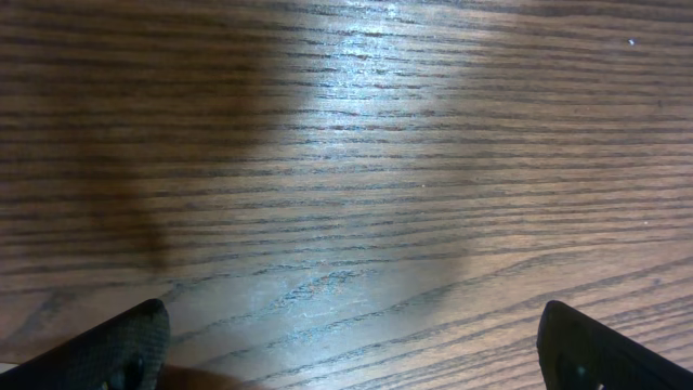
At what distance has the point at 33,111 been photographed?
86 millimetres

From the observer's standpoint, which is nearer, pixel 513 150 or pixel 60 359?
pixel 60 359

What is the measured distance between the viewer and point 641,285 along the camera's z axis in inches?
5.96

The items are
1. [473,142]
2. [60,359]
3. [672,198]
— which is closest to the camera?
[60,359]

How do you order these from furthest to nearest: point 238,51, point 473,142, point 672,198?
point 672,198 > point 473,142 > point 238,51

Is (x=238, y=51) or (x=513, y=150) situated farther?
(x=513, y=150)

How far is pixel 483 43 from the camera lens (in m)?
0.102

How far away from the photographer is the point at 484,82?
10.6 cm

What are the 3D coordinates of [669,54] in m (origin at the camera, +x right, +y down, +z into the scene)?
(0.106, -0.046, 0.115)

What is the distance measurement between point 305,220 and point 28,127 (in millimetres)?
75

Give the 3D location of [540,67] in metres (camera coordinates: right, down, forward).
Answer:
(0.060, -0.040, 0.108)

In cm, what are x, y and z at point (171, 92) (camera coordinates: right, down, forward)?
(-4.6, -2.7, 9.1)

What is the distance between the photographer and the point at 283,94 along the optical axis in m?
0.096

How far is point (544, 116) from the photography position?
11.4cm

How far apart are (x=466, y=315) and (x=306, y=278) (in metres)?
0.066

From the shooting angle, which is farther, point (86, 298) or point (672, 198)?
point (672, 198)

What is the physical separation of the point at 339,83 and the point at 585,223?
10.8 cm

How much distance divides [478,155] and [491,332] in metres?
0.077

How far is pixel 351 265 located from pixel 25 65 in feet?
0.334

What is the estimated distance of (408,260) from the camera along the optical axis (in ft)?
0.404

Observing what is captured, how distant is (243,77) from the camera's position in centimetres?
9.3

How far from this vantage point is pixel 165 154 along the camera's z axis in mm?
96

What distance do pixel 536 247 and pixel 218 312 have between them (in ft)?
0.384
